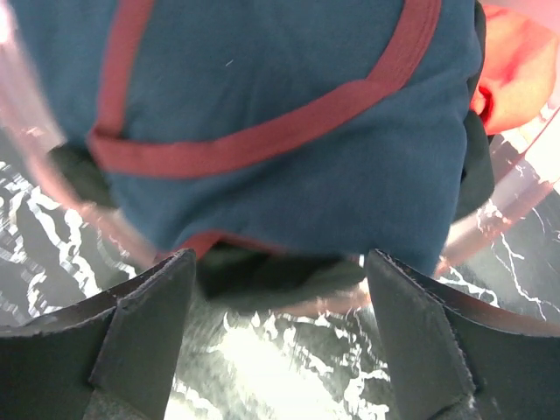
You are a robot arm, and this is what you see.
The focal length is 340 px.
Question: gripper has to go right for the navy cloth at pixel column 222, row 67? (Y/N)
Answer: N.

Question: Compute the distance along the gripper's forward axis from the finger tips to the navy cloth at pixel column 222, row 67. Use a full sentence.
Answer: The navy cloth at pixel column 222, row 67 lies ahead of the gripper tips, along the gripper axis, by 3.2 in.

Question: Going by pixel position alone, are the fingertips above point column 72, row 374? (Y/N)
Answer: Y.

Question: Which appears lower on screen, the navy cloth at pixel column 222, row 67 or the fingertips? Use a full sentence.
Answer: The fingertips are lower in the picture.

